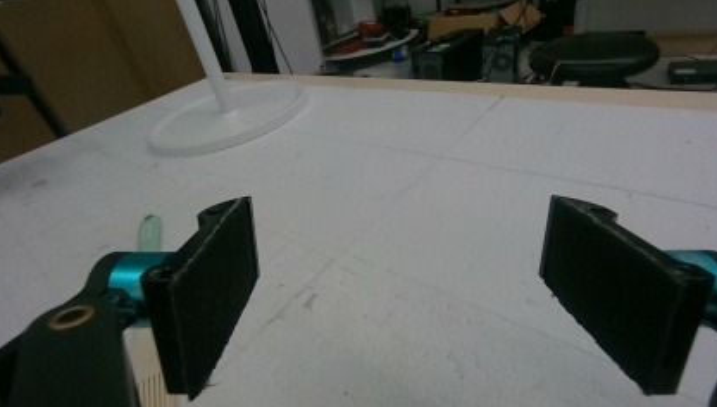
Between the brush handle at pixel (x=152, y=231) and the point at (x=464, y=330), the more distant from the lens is the brush handle at pixel (x=152, y=231).
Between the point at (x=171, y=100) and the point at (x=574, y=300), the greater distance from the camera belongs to the point at (x=171, y=100).
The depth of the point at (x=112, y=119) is 62.6 cm.
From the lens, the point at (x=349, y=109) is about 43.7 cm away.
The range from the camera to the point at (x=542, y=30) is 249.6 cm.
